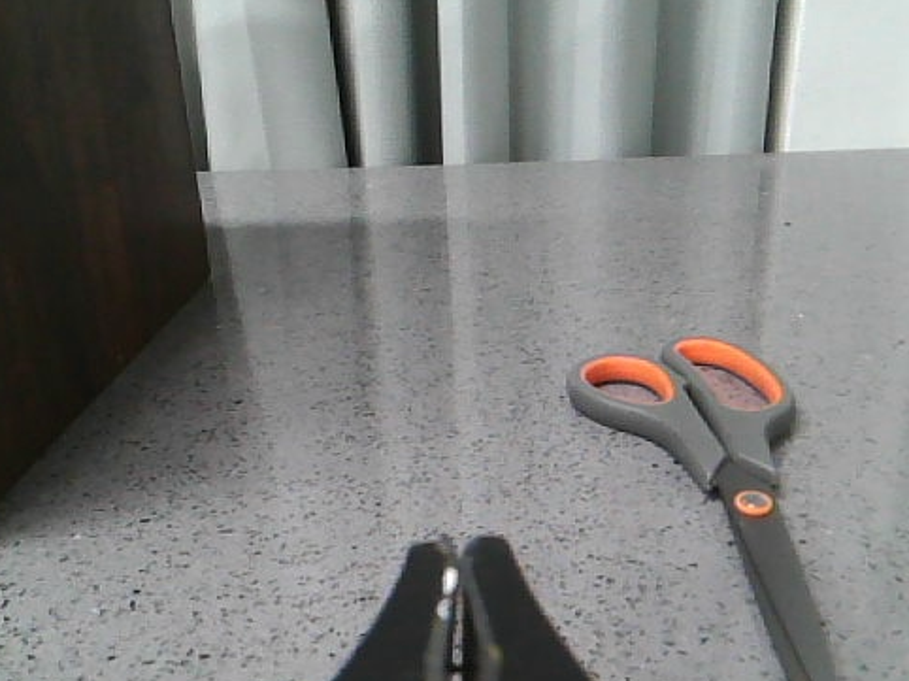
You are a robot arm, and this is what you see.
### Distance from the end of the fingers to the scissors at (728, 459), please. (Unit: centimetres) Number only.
19.9

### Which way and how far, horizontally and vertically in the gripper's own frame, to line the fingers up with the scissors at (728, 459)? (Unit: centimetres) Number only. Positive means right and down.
(8.6, 6.5)

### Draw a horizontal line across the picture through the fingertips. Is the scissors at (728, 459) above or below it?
above

